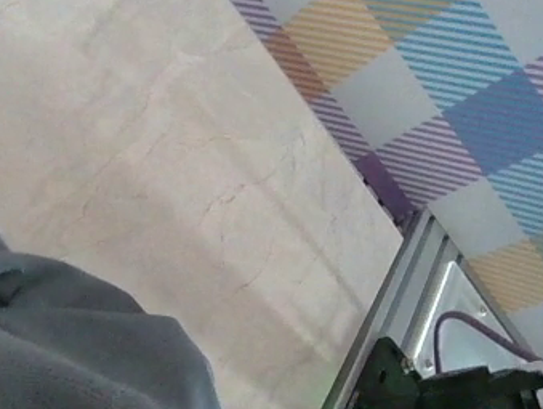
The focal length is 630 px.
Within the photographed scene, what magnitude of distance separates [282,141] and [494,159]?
23.9 cm

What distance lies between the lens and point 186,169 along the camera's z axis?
502mm

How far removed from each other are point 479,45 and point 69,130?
41.2 centimetres

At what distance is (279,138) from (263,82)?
2.38 inches

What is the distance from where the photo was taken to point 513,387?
429 mm

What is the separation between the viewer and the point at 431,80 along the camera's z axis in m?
0.681

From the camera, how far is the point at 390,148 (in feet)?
2.418

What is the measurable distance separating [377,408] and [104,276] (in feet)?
0.821

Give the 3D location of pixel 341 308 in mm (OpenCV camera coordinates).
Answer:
(62, 94, 574)

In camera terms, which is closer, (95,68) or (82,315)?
(82,315)

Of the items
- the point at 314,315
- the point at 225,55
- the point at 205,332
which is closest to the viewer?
the point at 205,332

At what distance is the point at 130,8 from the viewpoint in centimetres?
52.8

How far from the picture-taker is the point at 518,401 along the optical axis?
427mm

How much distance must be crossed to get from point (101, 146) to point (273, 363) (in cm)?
20.9

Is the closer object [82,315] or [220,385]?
[82,315]

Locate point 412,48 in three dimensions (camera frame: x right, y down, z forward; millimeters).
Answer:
(139, -155, 672)

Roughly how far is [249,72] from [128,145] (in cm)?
18.6

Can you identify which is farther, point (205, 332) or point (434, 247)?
point (434, 247)

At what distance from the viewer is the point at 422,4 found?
648 mm

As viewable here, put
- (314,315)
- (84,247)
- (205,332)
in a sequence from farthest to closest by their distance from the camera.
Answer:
(314,315) → (205,332) → (84,247)

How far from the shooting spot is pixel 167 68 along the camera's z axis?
0.532 meters

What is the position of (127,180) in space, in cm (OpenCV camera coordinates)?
(-10.5, -1.8, 45.4)

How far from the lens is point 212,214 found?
503 mm
